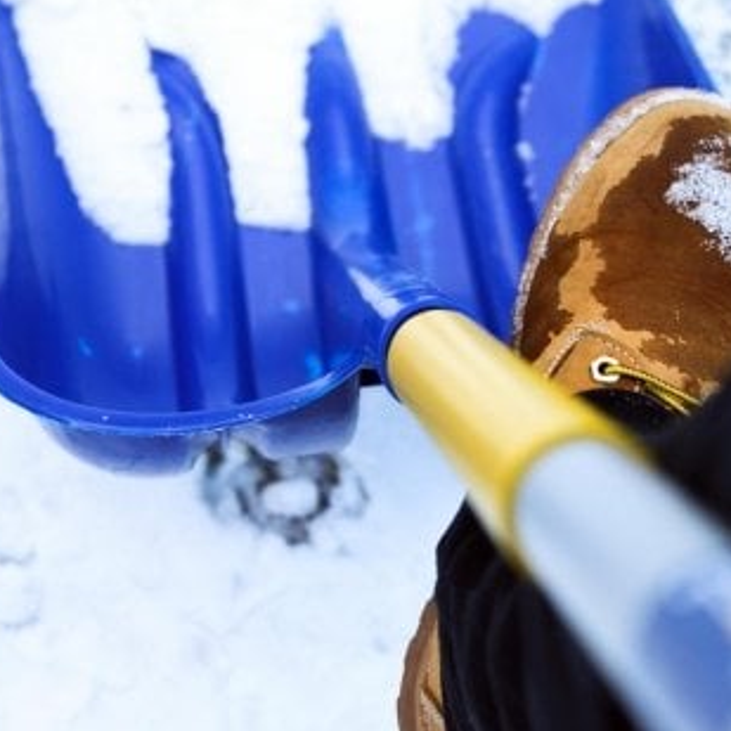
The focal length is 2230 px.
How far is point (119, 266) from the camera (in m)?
0.957
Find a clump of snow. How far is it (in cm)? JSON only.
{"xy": [727, 204], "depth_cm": 92.3}
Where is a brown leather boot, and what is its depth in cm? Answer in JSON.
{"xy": [656, 251], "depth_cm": 91.9}
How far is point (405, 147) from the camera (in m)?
0.990
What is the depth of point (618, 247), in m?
0.914
